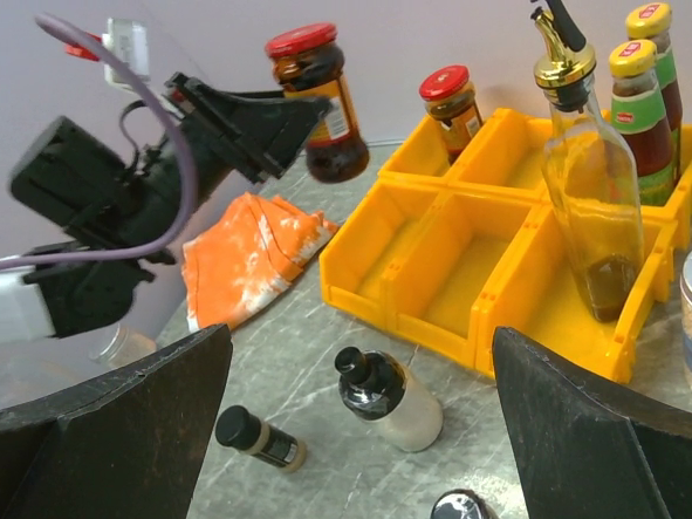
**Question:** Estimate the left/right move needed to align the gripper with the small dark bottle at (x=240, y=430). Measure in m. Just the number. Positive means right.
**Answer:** -0.127

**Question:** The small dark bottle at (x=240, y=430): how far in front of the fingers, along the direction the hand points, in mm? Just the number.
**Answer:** 90

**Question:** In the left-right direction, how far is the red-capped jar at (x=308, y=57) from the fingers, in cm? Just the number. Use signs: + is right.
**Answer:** -5.3

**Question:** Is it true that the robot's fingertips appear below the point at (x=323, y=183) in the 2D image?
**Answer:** yes

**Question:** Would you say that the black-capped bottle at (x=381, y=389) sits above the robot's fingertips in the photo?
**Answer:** no

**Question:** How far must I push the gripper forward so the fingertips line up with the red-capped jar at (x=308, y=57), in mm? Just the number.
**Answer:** 306

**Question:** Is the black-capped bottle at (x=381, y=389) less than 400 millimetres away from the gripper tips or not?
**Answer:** yes

